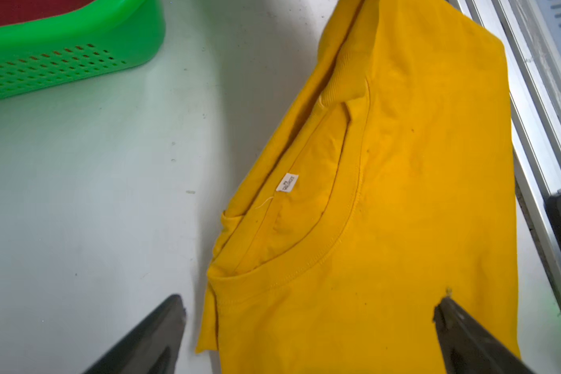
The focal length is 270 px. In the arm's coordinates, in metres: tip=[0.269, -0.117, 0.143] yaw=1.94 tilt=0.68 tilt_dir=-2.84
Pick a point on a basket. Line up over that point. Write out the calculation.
Basket: at (76, 32)
Spot straight below the gripper: (306, 259)
Gap right in the picture ≈ -0.128 m
Gap up in the picture ≈ 0.124 m
Picture right, in the arm's axes = (cos(yaw), sin(yaw)) = (cos(1.94), sin(1.94)) = (-0.361, 0.933)
Picture up, in the arm's axes = (-sin(yaw), cos(yaw)) = (-0.933, -0.361)
Move = gap right × picture right + gap up × picture up = -0.128 × (-0.361, 0.933) + 0.124 × (-0.933, -0.361) = (-0.069, -0.164) m
New position = tip + move = (0.269, -0.117) + (-0.069, -0.164) = (0.200, -0.281) m
Distance to move = √((-0.069)² + (-0.164)²) = 0.178 m
Lined up already (within 0.02 m)? 0.178 ≥ 0.02, so no
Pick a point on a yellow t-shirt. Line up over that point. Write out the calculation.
Yellow t-shirt: at (342, 256)
Spot straight below the gripper: (306, 259)
Gap right in the picture ≈ 0.029 m
Gap up in the picture ≈ 0.001 m
Picture right, in the arm's axes = (cos(yaw), sin(yaw)) = (cos(1.94), sin(1.94)) = (-0.361, 0.933)
Picture up, in the arm's axes = (-sin(yaw), cos(yaw)) = (-0.933, -0.361)
Move = gap right × picture right + gap up × picture up = 0.029 × (-0.361, 0.933) + 0.001 × (-0.933, -0.361) = (-0.011, 0.027) m
New position = tip + move = (0.269, -0.117) + (-0.011, 0.027) = (0.258, -0.090) m
Distance to move = √((-0.011)² + 0.027²) = 0.029 m
Lined up already (within 0.02 m)? 0.029 ≥ 0.02, so no
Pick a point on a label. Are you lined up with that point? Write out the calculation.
Label: at (289, 180)
Spot straight below the gripper: (306, 259)
Gap right in the picture ≈ -0.013 m
Gap up in the picture ≈ 0.054 m
Picture right, in the arm's axes = (cos(yaw), sin(yaw)) = (cos(1.94), sin(1.94)) = (-0.361, 0.933)
Picture up, in the arm's axes = (-sin(yaw), cos(yaw)) = (-0.933, -0.361)
Move = gap right × picture right + gap up × picture up = -0.013 × (-0.361, 0.933) + 0.054 × (-0.933, -0.361) = (-0.046, -0.032) m
New position = tip + move = (0.269, -0.117) + (-0.046, -0.032) = (0.223, -0.149) m
Distance to move = √((-0.046)² + (-0.032)²) = 0.056 m
Lined up (within 0.02 m)? 0.056 ≥ 0.02, so no
